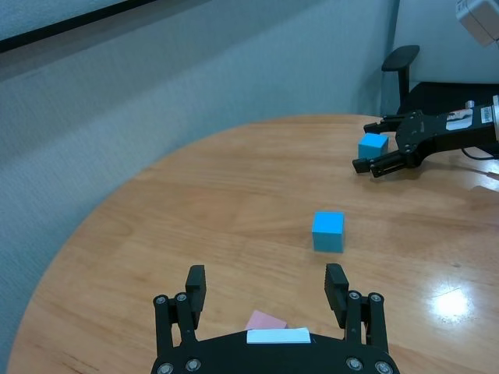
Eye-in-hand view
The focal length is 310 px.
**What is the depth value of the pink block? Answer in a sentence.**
The estimated depth of the pink block from the camera is 24.9 cm.

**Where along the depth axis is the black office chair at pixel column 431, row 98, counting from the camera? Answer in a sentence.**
In camera coordinates, the black office chair at pixel column 431, row 98 has a depth of 115.1 cm.

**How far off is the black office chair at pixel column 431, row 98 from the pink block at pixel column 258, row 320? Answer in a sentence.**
The straight-line distance between the pink block at pixel column 258, row 320 and the black office chair at pixel column 431, row 98 is 122.6 cm.

